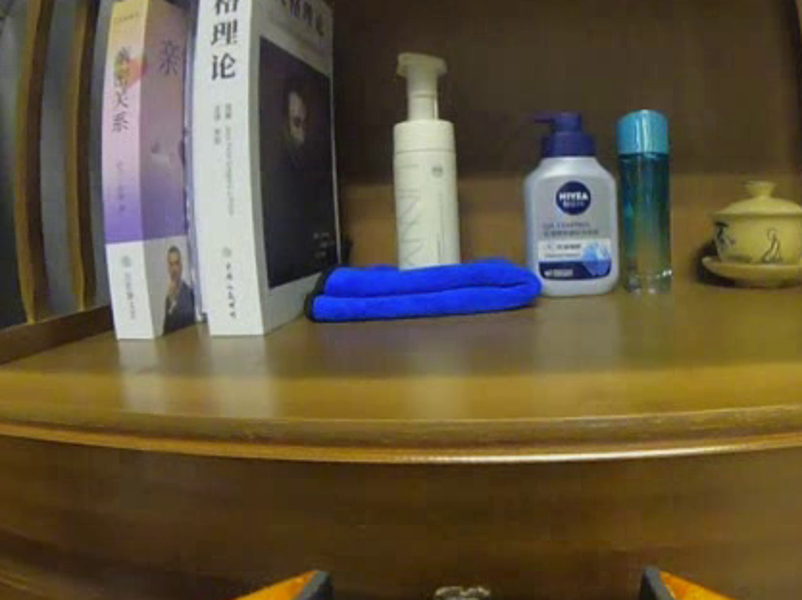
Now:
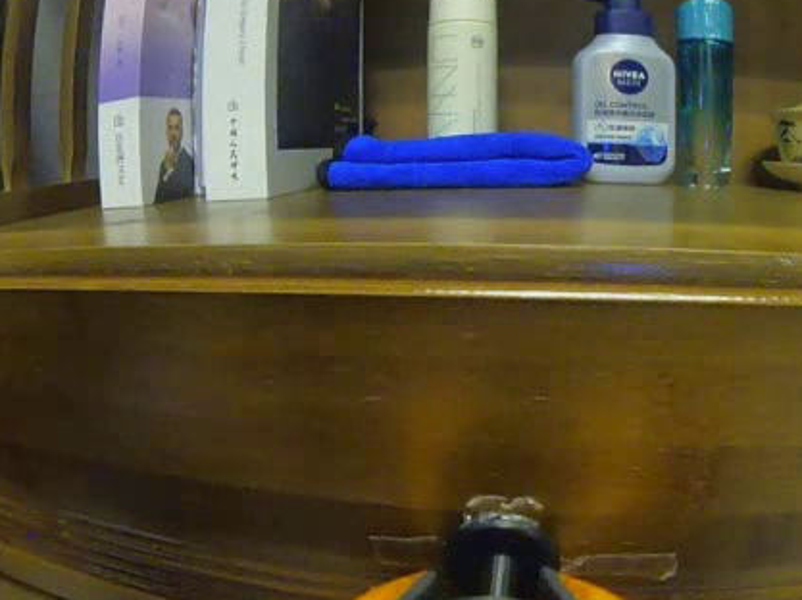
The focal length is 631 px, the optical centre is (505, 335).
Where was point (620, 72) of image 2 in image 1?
[565, 194]
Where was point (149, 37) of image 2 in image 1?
[145, 182]
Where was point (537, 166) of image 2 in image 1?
[495, 293]
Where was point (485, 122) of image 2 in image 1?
[448, 247]
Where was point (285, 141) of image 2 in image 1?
[274, 279]
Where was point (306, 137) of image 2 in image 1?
[292, 268]
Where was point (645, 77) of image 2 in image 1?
[588, 197]
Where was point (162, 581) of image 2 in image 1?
out of view
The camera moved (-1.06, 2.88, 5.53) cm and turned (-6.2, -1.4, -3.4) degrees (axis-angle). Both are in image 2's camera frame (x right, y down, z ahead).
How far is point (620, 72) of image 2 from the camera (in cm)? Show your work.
Same point in image 1: (565, 194)
Lens distortion: too large to triangulate
Depth by eye ≈ 36.6 cm
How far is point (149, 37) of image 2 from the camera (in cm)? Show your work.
Same point in image 1: (145, 182)
Lens distortion: too large to triangulate
Depth by eye ≈ 25.7 cm
